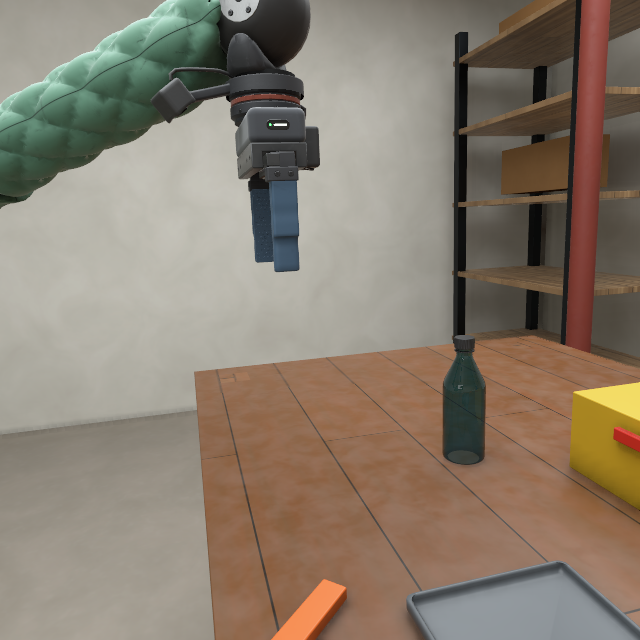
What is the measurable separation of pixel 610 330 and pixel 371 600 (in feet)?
11.29

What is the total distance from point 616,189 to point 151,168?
2.86m

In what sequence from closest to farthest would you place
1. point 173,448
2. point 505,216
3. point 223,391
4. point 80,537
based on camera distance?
1. point 223,391
2. point 80,537
3. point 173,448
4. point 505,216

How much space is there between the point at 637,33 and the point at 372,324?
232.2cm

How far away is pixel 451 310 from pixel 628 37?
195.1 cm

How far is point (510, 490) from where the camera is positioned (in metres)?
0.68

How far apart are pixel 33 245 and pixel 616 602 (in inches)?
130.96

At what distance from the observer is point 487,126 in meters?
3.06

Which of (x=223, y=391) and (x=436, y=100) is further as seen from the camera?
(x=436, y=100)

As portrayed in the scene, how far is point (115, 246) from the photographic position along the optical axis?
10.476 ft

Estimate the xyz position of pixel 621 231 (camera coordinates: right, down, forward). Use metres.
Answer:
(1.864, -0.547, 3.245)

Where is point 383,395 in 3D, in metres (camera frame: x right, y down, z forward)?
(0.128, 0.152, 1.054)

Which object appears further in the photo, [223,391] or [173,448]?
[173,448]

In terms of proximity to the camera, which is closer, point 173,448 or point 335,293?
point 173,448

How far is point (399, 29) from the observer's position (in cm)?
339.3

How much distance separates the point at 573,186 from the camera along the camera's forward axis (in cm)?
216.8

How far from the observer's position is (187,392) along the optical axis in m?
3.46

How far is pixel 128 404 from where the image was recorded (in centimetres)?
337.6

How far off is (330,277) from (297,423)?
2681mm

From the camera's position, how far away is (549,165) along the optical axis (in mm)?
3019

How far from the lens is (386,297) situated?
3.69 meters

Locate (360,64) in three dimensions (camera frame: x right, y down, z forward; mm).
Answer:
(260, -1640, 3370)

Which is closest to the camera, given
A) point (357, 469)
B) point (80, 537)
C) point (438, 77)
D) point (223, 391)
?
point (357, 469)
